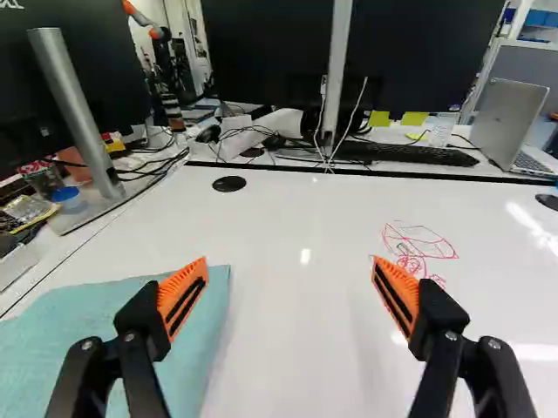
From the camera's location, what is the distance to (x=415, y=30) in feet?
1.57

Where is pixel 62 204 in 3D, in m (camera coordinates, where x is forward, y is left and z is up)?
(0.479, 0.527, 0.030)

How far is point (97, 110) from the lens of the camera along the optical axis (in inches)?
20.62

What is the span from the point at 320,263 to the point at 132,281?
10.93 inches

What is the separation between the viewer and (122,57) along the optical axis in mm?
567

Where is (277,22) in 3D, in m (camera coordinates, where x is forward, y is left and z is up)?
(0.507, 0.021, 0.481)

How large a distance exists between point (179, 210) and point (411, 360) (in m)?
0.46

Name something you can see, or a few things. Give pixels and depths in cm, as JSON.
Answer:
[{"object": "laptop", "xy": [516, 122], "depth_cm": 56.3}, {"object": "keyboard", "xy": [410, 154], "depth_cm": 64.2}]

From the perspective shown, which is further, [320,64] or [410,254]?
[320,64]

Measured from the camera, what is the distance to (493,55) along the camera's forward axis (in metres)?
1.63

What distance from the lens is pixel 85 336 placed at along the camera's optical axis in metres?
0.23

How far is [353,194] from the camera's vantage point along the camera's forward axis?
515 millimetres

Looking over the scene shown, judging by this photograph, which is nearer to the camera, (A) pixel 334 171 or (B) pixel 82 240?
(B) pixel 82 240

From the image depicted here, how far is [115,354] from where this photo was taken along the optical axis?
103 mm

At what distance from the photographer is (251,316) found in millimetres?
265

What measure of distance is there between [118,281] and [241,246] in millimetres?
179

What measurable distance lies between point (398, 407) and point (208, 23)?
2.727ft

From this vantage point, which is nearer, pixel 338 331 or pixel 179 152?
pixel 338 331
